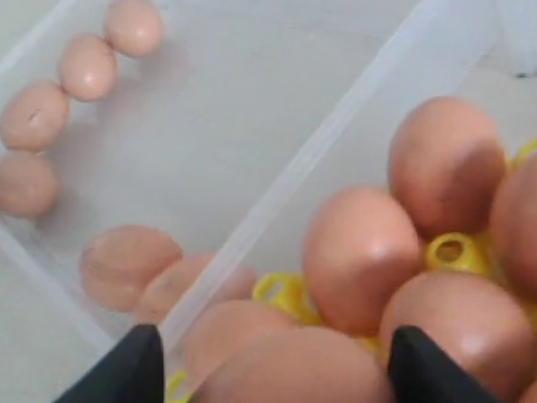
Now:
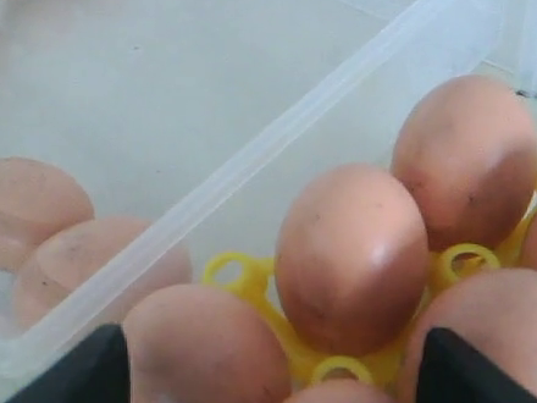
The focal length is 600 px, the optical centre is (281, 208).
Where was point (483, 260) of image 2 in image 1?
[461, 244]
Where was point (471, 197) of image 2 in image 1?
[447, 196]
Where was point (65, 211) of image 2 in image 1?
[159, 263]
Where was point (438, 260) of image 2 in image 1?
[426, 251]
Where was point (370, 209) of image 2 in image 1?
[362, 221]
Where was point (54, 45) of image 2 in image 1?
[136, 130]
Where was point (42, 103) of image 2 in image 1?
[134, 179]
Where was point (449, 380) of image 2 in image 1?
on the gripper
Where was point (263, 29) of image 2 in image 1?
[296, 79]
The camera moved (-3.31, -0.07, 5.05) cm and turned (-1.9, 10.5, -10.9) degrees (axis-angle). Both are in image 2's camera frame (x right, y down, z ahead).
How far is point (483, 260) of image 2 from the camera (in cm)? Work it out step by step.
Same point in image 1: (461, 244)
Lens distortion: small
Corrected for the turn = (461, 244) rotated by (1.9, -10.5, 10.9) degrees = (339, 245)
Parallax in x = 339 - 483 = -144 px
Pixels from centre = 339 - 281 = 58 px
Depth = (focal length × move right - pixels from centre × move ahead) / parallax = (600 × (-3.31) - 58 × 5.05) / (-144) = (-1986 - 292.9) / (-144) = -2278.9 / (-144) = 15.8 cm
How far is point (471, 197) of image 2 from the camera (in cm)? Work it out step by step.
Same point in image 1: (447, 196)
Lens distortion: small
Corrected for the turn = (447, 196) rotated by (1.9, -10.5, 10.9) degrees = (335, 197)
Parallax in x = 335 - 471 = -136 px
Pixels from centre = 335 - 281 = 54 px
Depth = (focal length × move right - pixels from centre × move ahead) / parallax = (600 × (-3.31) - 54 × 5.05) / (-136) = (-1986 - 272.7) / (-136) = -2258.7 / (-136) = 16.6 cm
